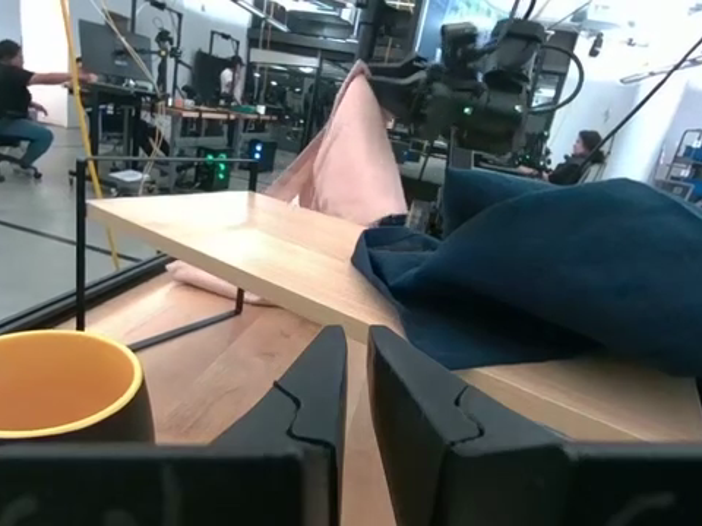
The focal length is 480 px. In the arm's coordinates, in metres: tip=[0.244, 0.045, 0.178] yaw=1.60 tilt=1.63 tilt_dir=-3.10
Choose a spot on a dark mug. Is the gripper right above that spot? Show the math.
Dark mug: pixel (41, 386)
Going straight down, the gripper lands: below the picture
Offset right in the picture ≈ -0.138 m
Offset up in the picture ≈ 0.117 m
Picture right, in the arm's axes = (cos(yaw), sin(yaw)) = (cos(1.60), sin(1.60)) = (-0.029, 1.000)
Picture up, in the arm's axes = (-sin(yaw), cos(yaw)) = (-1.000, -0.029)
Move = offset right × picture right + offset up × picture up = -0.138 × (-0.029, 1.000) + 0.117 × (-1.000, -0.029) = (-0.113, -0.141) m
New position = tip + move = (0.244, 0.045) + (-0.113, -0.141) = (0.131, -0.096) m
Distance to move = √((-0.113)² + (-0.141)²) = 0.181 m
Lined up (within 0.02 m)? 0.181 ≥ 0.02, so no
